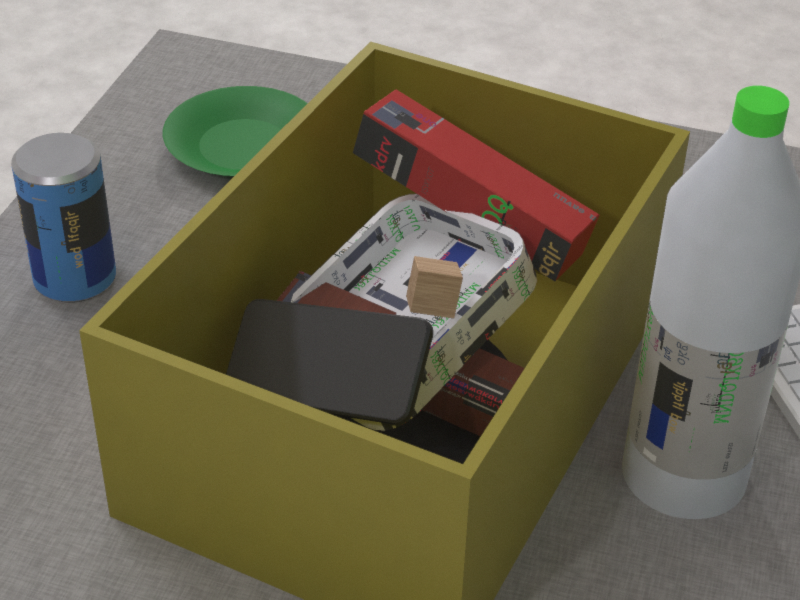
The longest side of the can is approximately 133 millimetres.
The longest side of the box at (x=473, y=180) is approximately 183 millimetres.
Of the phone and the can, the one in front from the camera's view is the phone.
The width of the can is 65 millimetres.
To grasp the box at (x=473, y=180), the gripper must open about 52 millimetres.
